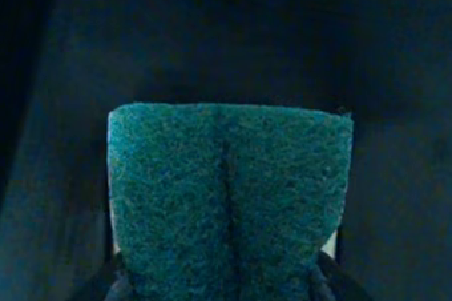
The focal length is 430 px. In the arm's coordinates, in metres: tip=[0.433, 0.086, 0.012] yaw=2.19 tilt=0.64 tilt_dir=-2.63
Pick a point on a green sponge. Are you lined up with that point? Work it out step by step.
Green sponge: at (225, 195)
Spot straight below the gripper: (217, 275)
Gap right in the picture ≈ 0.000 m
Gap up in the picture ≈ 0.017 m
Picture right, in the arm's axes = (cos(yaw), sin(yaw)) = (cos(2.19), sin(2.19)) = (-0.580, 0.814)
Picture up, in the arm's axes = (-sin(yaw), cos(yaw)) = (-0.814, -0.580)
Move = gap right × picture right + gap up × picture up = 0.000 × (-0.580, 0.814) + 0.017 × (-0.814, -0.580) = (-0.014, -0.010) m
Target = tip + move = (0.433, 0.086) + (-0.014, -0.010) = (0.419, 0.076) m
Distance to move = √((-0.014)² + (-0.010)²) = 0.017 m
Lined up (within 0.02 m)? 0.017 < 0.02, so yes
